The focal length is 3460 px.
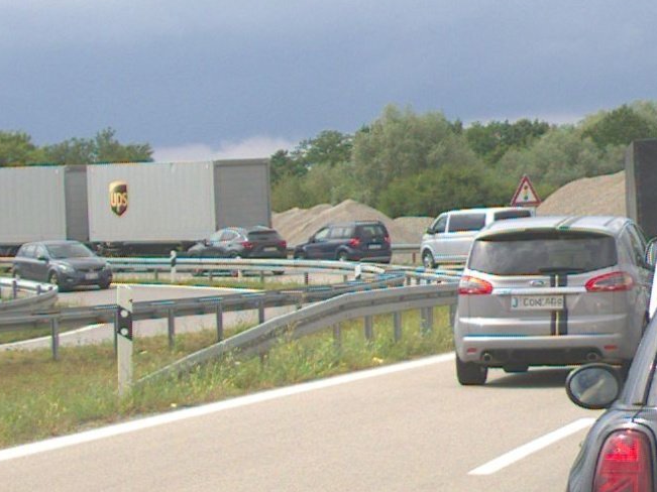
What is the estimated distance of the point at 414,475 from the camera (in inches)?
837

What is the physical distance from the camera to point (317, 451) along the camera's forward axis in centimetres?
2410

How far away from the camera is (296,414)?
28373 millimetres

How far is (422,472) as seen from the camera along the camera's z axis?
856 inches

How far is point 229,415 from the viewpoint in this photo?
2861 centimetres

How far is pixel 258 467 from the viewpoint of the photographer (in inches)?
879

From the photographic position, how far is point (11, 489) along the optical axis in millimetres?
20626

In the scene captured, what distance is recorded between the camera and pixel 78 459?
77.1 ft

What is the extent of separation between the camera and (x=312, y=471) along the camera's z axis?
22.1 meters
